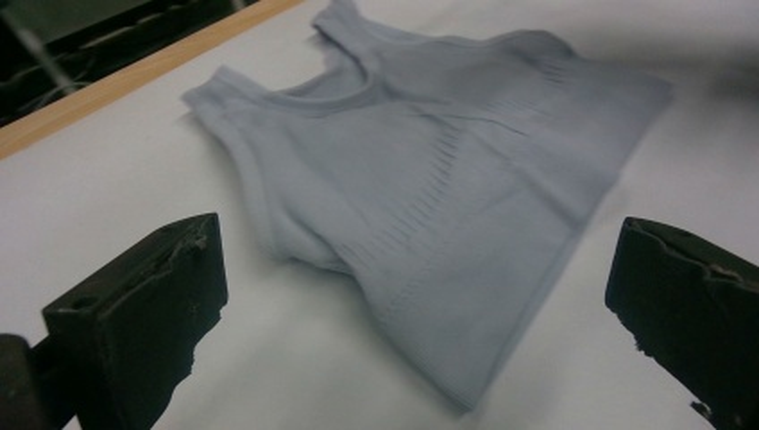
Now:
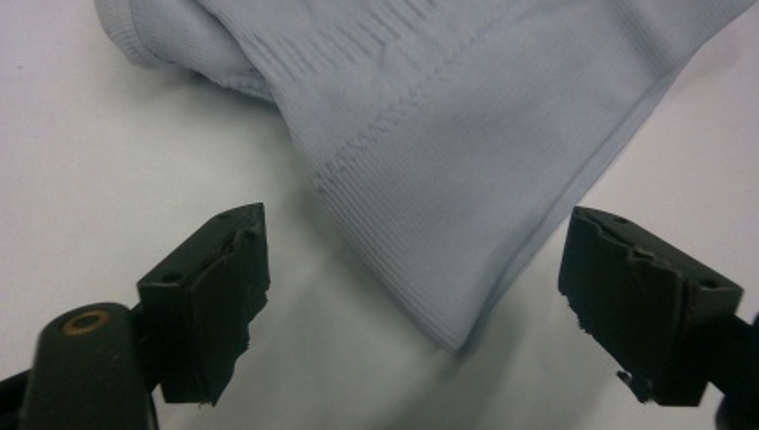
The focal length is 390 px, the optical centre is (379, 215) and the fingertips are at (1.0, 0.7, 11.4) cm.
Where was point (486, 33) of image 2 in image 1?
[464, 222]
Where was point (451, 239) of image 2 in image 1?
[461, 344]
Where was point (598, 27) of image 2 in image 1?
[530, 206]
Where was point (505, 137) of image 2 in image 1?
[484, 278]
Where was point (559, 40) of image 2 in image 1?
[508, 217]
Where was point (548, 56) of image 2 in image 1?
[503, 228]
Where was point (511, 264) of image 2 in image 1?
[500, 354]
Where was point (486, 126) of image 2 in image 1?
[472, 274]
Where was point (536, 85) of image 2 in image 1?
[498, 245]
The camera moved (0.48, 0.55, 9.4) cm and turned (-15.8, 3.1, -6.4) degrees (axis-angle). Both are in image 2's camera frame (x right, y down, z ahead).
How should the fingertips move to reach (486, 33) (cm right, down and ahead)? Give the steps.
Match in image 1: (464, 222)
Lens distortion: small
Without the rotation = (464, 222) rotated by (15.8, -3.1, 6.4) degrees = (449, 122)
Shift in y = 122 - 33 = 89 px
Pixels from centre = 122 - 215 = -93 px
Depth = (focal length · move down - pixels from centre · move ahead) / shift = (390 · 0.55 - (-93) · 9.4) / 89 = (214.5 - (-874.2)) / 89 = 1088.7 / 89 = 12.2 cm
Right of the camera = (x - centre x) · depth / focal length = (486 - 379) · 12.2 / 390 = 3.3 cm
Down from the camera = (y - centre y) · depth / focal length = (33 - 215) · 12.2 / 390 = -5.7 cm
Offset = (right, down, depth) - fingertips = (3.3, -5.7, 12.2) - (1.0, 0.7, 11.4) = (2.3, -6.4, 0.8) cm
Between the fingers? no
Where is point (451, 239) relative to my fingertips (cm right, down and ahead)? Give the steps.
Match in image 1: (461, 344)
Lens distortion: small
Without the rotation = (461, 344) rotated by (15.8, -3.1, 6.4) degrees = (427, 238)
Shift in x = 427 - 451 = -24 px
Pixels from centre = 427 - 379 = 48 px
Depth = (focal length · move right - pixels from centre · move ahead) / shift = (390 · 0.48 - 48 · 9.4) / (-24) = (187.2 - 451.2) / (-24) = -264 / (-24) = 11.0 cm
Right of the camera = (x - centre x) · depth / focal length = (451 - 379) · 11.0 / 390 = 2.0 cm
Down from the camera = (y - centre y) · depth / focal length = (239 - 215) · 11.0 / 390 = 0.7 cm
Offset = (right, down, depth) - fingertips = (2.0, 0.7, 11.0) - (1.0, 0.7, 11.4) = (1.0, 0.0, -0.4) cm
Between the fingers? yes
